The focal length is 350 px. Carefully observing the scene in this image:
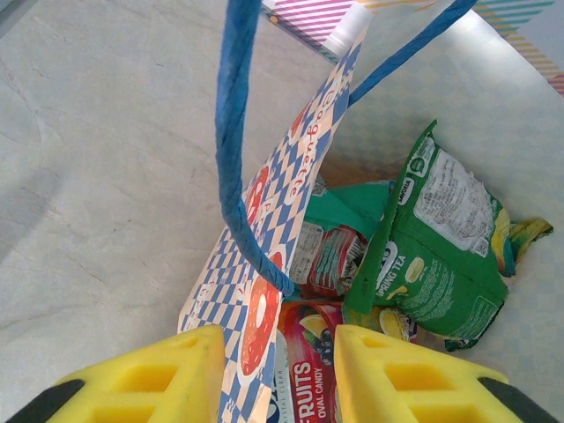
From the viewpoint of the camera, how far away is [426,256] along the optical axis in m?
0.235

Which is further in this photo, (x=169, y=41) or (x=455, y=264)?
(x=169, y=41)

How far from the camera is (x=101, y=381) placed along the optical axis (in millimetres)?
62

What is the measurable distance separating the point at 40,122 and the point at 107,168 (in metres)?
0.075

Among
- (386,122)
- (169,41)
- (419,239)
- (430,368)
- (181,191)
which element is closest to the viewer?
(430,368)

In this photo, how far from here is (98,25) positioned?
38.0 centimetres

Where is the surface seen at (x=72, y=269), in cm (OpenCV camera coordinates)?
(-18.6, 5.1, 31.2)

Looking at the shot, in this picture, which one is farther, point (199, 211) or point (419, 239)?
point (199, 211)

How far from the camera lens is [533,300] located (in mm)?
260

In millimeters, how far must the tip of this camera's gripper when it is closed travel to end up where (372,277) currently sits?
145

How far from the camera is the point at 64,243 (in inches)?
12.39

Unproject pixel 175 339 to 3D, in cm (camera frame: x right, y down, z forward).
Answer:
(-2.3, 2.9, 8.0)

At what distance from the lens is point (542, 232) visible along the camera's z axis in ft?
0.868

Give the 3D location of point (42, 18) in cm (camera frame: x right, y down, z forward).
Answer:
(-24.5, -20.2, 35.8)

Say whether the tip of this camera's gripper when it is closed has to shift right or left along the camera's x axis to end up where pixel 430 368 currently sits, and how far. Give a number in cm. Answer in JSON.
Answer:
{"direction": "right", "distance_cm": 3.0}

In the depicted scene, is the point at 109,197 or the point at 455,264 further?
the point at 109,197

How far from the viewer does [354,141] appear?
30.0 cm

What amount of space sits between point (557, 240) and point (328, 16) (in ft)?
1.276

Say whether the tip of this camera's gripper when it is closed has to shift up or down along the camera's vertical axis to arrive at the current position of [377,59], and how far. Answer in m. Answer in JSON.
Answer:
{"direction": "up", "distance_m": 0.124}

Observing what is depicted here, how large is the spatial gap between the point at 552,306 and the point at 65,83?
0.473 metres

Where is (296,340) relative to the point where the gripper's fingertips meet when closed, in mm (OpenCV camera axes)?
(12, 51, 140)

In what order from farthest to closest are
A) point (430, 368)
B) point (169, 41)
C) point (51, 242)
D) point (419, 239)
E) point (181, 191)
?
point (169, 41), point (181, 191), point (51, 242), point (419, 239), point (430, 368)

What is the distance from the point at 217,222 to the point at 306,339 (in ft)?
0.600

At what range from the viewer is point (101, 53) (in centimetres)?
37.4

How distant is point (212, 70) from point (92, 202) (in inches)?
8.38

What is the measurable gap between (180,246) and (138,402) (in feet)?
1.008

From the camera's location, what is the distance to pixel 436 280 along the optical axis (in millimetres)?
239
